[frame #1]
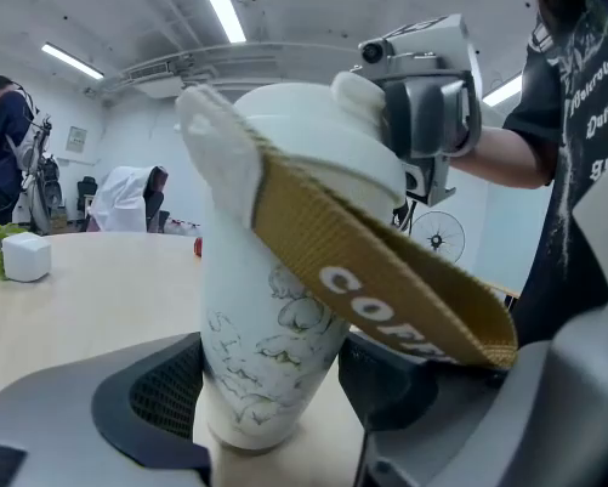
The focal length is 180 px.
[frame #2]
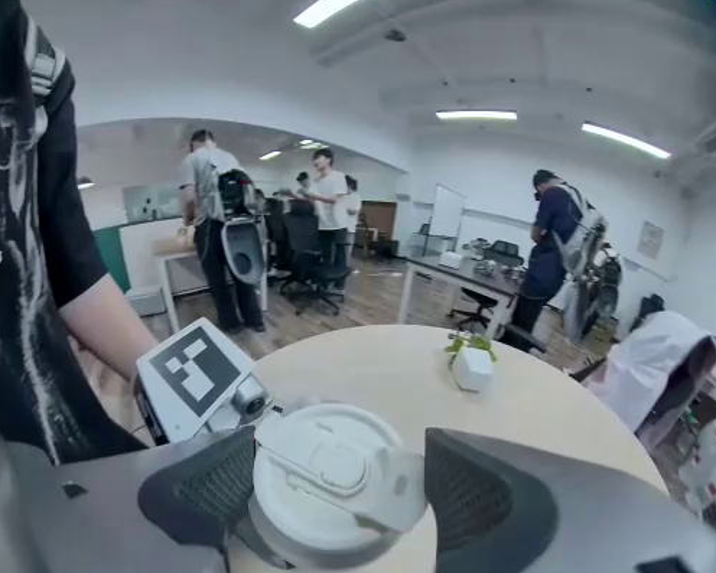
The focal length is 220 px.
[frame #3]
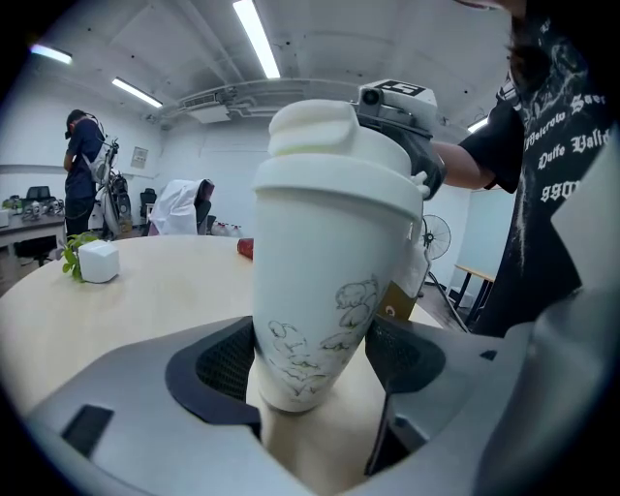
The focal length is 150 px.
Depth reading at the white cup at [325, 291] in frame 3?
about 5.0 centimeters

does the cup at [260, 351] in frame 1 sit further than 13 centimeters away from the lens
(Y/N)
N

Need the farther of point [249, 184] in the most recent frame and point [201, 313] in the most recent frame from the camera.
point [249, 184] in the most recent frame

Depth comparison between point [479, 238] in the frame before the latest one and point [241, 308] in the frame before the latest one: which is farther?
point [479, 238] in the frame before the latest one

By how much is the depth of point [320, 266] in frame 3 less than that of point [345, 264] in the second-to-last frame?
255.8 centimeters

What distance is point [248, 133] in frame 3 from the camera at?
about 268.0 centimeters

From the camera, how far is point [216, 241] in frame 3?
about 58.1 centimeters

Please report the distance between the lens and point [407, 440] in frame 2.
about 28.3 centimeters

